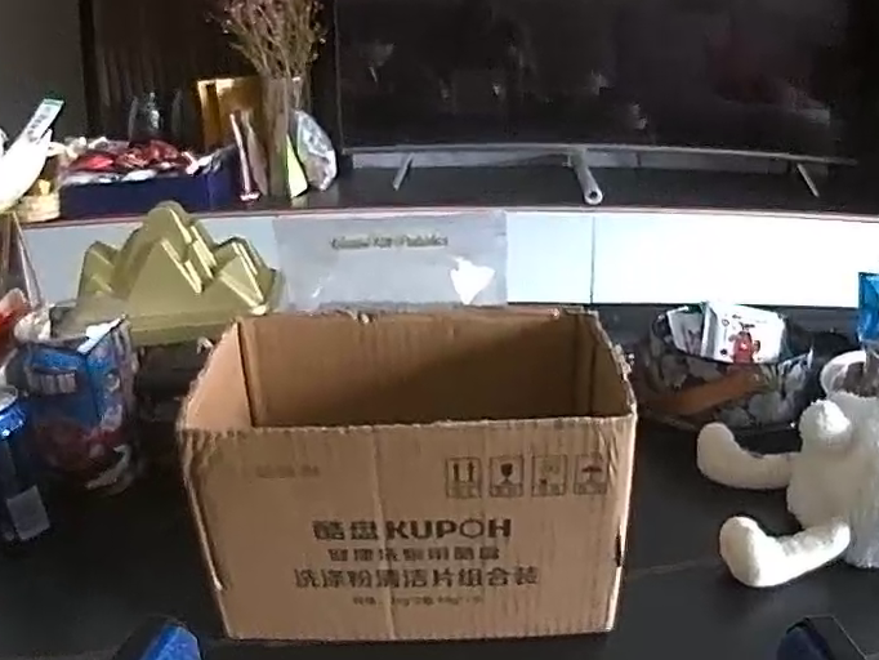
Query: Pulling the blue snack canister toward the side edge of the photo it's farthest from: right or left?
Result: right
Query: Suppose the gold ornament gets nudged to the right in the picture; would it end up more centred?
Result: yes
